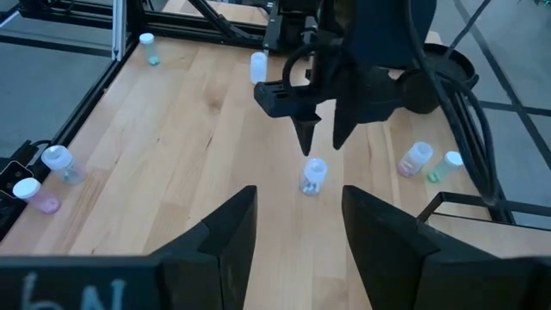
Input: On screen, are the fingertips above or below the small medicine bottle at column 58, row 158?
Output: Below.
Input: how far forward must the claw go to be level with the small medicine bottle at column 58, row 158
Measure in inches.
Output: 10.3 in.
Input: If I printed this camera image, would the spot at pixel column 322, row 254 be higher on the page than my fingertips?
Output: No.
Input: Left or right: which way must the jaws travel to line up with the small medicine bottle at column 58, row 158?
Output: Left.
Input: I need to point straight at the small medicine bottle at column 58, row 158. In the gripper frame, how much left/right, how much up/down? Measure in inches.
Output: Left by 12.3 in, then down by 3.4 in.
